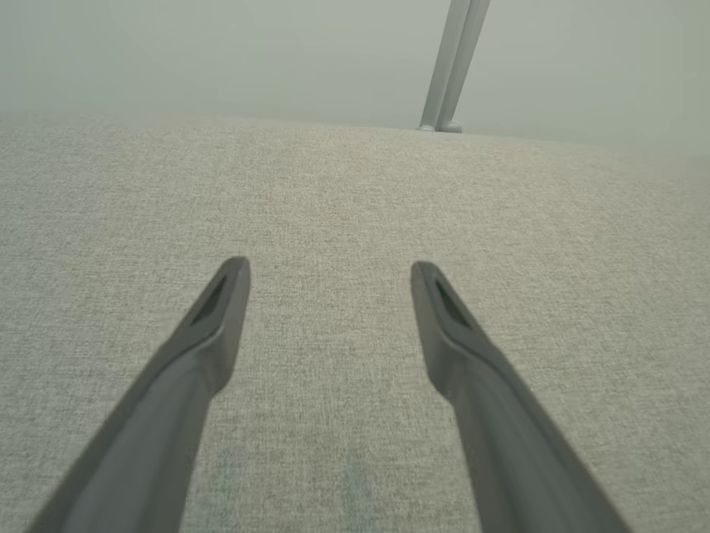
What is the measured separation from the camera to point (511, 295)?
22.3cm

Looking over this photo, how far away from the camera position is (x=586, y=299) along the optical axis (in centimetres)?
23.0

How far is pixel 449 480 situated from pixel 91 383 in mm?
142

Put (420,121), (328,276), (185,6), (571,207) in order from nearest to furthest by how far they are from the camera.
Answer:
(328,276) → (571,207) → (185,6) → (420,121)

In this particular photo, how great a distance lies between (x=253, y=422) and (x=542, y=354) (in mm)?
135

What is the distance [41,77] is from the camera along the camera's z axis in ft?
1.781

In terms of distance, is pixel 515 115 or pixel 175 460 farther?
pixel 515 115

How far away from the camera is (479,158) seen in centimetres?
34.9

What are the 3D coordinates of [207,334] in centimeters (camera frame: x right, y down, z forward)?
(-2.8, 1.3, 7.5)

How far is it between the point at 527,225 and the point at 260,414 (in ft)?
0.680

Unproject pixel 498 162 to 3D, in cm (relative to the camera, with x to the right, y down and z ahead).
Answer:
(12.0, -8.8, 34.8)

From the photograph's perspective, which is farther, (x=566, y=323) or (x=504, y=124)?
(x=504, y=124)

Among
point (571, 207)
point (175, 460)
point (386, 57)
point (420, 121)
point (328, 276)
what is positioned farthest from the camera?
point (420, 121)

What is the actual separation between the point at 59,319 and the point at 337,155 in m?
0.219

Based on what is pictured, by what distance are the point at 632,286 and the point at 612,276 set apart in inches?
0.44

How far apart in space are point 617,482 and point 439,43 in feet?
2.048

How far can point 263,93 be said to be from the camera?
620mm

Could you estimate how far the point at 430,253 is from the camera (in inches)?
9.35

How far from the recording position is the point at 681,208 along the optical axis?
0.328 metres

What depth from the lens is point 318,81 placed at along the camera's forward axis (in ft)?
2.043

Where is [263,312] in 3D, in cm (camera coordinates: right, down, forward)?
(-4.3, 2.2, 19.0)

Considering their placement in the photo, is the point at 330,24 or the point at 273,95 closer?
the point at 330,24

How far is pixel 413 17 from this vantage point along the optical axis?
0.586 metres
